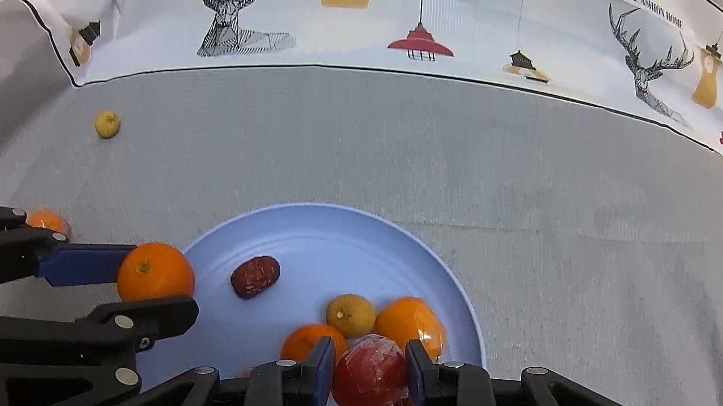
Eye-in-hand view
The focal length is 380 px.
If objects were handed over in order from the top of the image to the bottom, which of the wrinkled red date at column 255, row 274 or the red fruit at column 370, row 379 would be handed over first? the wrinkled red date
Sorting objects by depth in ascending order, with depth measured from the camera, which comes first, the red fruit at column 370, row 379 or the wrinkled red date? the red fruit
If the lens is focused on the wrinkled red date, should I tell the photographer to turn the focus farther or nearer to sharpen the red fruit at column 370, row 379? nearer
Which way would you flick the wrinkled red date, right or left from the camera's view, to widen its gap to the red fruit at column 370, row 379? left
